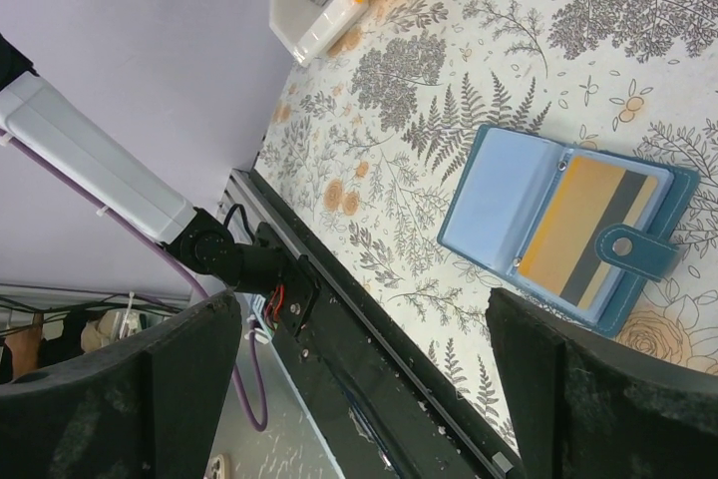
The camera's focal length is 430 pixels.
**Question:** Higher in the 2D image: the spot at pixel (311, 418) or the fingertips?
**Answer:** The fingertips

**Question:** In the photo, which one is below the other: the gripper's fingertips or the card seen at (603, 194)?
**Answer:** The gripper's fingertips

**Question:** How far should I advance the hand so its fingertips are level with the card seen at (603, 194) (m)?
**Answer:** 0.108

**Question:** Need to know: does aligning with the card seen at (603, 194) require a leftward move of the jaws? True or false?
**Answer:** False

